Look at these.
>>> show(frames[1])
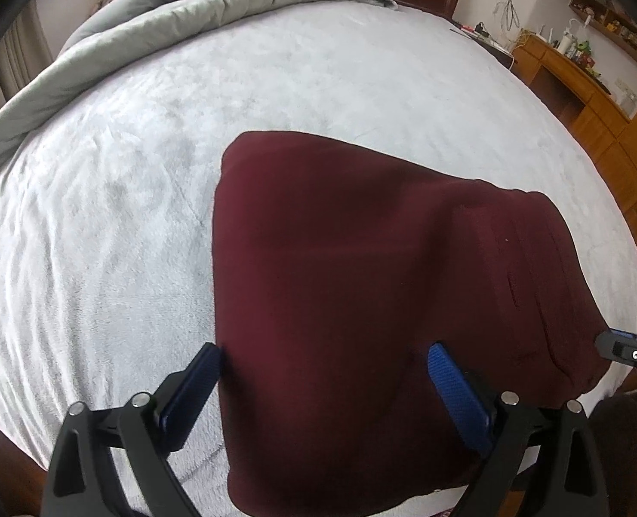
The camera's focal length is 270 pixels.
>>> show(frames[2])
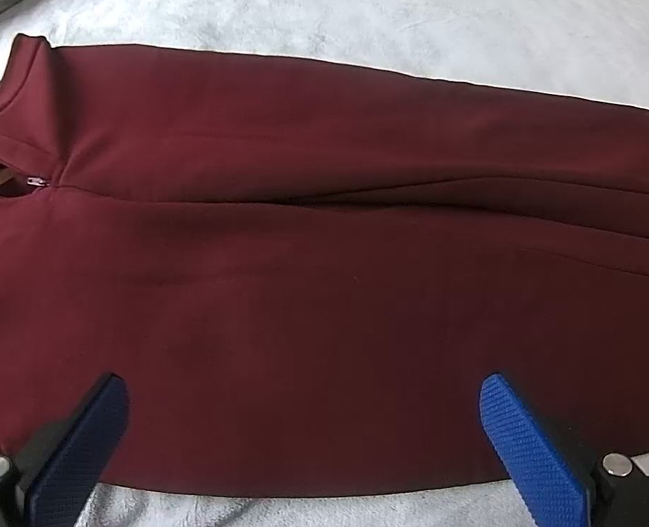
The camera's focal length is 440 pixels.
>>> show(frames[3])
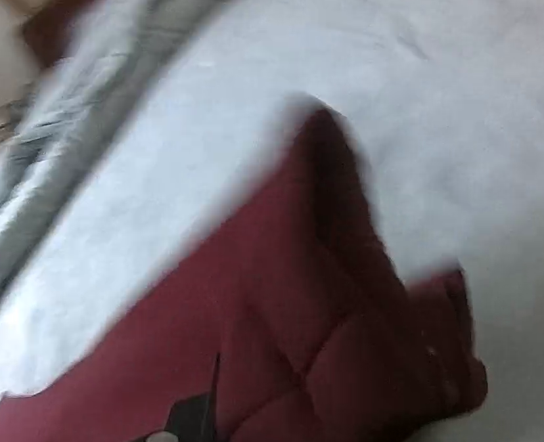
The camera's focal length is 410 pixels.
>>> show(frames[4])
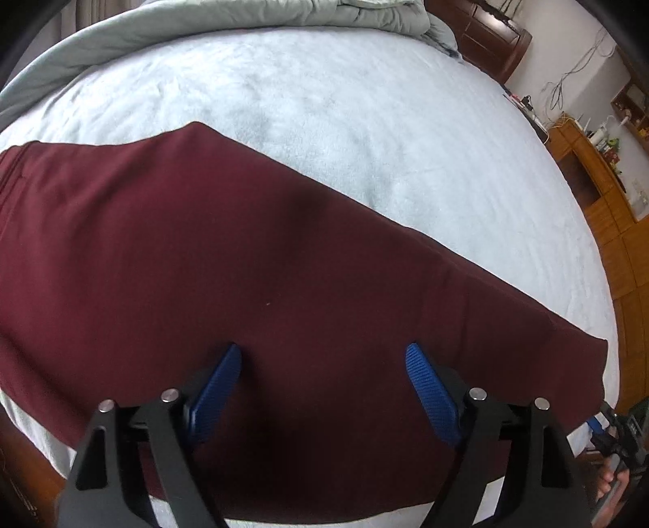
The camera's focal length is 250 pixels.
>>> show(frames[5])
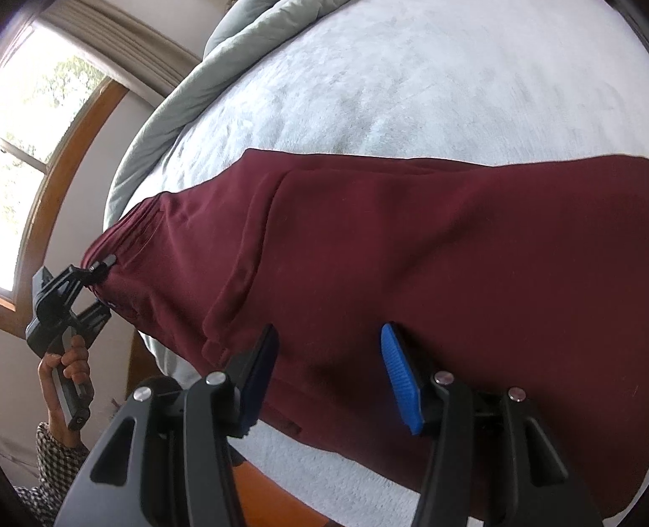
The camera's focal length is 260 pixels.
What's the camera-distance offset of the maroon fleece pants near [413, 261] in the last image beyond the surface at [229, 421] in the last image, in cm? 6.4
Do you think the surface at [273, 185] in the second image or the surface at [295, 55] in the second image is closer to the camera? surface at [273, 185] in the second image
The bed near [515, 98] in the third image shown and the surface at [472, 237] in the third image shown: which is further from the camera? bed near [515, 98] in the third image shown
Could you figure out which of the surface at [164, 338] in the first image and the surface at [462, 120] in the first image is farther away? surface at [462, 120] in the first image
